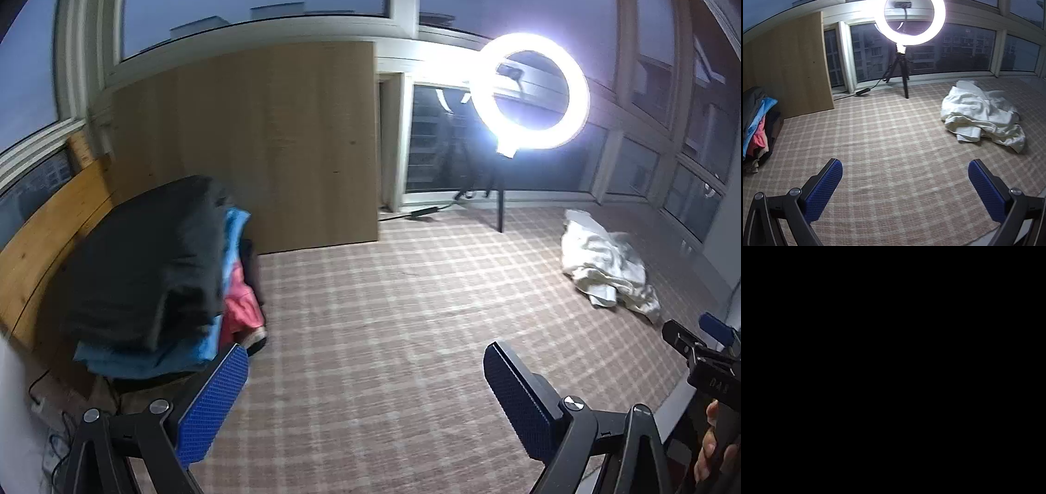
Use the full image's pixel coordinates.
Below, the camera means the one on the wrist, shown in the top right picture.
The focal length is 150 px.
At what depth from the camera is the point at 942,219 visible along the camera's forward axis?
0.818 ft

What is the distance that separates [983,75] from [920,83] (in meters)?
0.436

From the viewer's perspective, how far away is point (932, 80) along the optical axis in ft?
2.406

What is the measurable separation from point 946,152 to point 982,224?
216 millimetres

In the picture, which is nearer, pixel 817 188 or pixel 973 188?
pixel 817 188

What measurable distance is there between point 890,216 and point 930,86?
584 millimetres

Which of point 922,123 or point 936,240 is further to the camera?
point 922,123

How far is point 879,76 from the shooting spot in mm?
708

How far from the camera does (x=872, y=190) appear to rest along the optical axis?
12.47 inches

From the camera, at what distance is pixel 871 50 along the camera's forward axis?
628 millimetres

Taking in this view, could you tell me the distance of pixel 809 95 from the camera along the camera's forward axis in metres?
0.535

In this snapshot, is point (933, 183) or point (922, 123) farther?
point (922, 123)

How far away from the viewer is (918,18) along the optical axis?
0.513 m

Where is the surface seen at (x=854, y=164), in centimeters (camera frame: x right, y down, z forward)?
(-10.6, 10.8, 37.6)

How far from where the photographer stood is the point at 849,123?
50.4cm

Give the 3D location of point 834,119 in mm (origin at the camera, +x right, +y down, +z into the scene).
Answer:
(-224, -10, 526)

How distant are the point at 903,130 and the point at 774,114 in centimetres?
52.2
